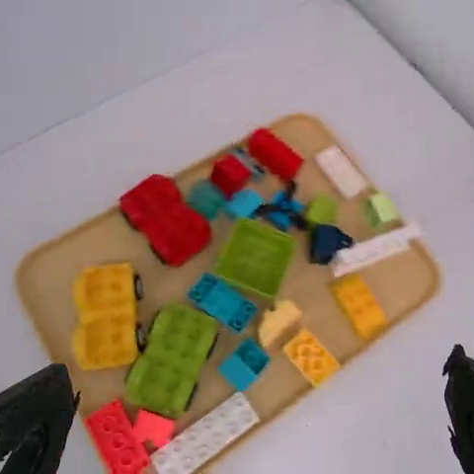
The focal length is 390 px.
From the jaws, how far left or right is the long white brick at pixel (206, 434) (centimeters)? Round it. Left: 5 centimeters.
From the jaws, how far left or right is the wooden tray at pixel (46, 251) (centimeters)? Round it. Left: 22 centimeters.
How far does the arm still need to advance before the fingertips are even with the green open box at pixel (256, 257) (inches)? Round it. ~11 inches.
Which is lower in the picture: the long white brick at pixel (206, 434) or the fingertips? The long white brick at pixel (206, 434).
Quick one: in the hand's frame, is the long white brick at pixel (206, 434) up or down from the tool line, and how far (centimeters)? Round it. Down: 23 centimeters.
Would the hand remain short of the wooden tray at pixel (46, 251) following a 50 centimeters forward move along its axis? No.
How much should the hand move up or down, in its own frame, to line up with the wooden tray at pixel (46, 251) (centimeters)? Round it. Down: 11 centimeters.
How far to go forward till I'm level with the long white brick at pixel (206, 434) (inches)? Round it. ~6 inches.
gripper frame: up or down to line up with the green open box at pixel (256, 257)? Down.
